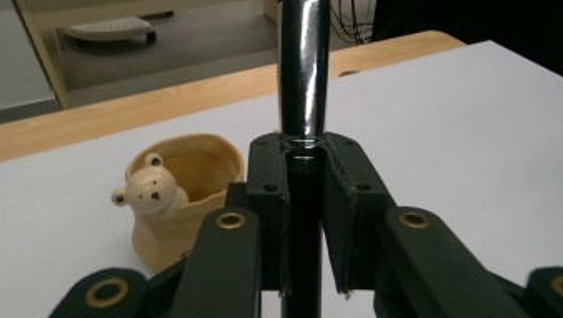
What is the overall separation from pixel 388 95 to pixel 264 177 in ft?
1.338

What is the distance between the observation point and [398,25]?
143.9 centimetres

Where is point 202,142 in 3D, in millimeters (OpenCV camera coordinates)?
(-58, -12, 260)

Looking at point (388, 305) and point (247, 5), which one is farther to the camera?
point (247, 5)

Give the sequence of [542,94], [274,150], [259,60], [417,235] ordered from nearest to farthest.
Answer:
[417,235] < [274,150] < [542,94] < [259,60]

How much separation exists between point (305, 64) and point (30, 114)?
1.554 m

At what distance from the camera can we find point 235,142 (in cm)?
37.2

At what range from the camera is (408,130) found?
1.327ft

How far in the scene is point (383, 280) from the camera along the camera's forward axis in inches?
2.88

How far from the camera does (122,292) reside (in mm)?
56

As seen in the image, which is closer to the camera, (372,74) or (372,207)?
(372,207)

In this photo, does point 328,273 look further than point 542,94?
No

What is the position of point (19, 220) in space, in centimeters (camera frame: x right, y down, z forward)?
(-21.6, 5.1, 28.9)

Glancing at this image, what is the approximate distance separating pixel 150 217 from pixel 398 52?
500mm

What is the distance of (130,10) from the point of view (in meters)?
1.270

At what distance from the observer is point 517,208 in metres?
0.330

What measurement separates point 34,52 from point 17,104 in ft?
0.711

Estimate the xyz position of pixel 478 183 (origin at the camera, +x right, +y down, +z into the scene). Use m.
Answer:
(0.186, 0.023, 0.350)

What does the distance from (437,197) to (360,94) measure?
17.1 cm

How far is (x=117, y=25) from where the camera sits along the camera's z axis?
1673 millimetres

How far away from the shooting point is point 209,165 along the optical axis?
0.267 metres

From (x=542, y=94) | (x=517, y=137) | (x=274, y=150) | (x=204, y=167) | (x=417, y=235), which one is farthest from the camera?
(x=542, y=94)

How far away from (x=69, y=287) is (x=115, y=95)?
1.366 metres
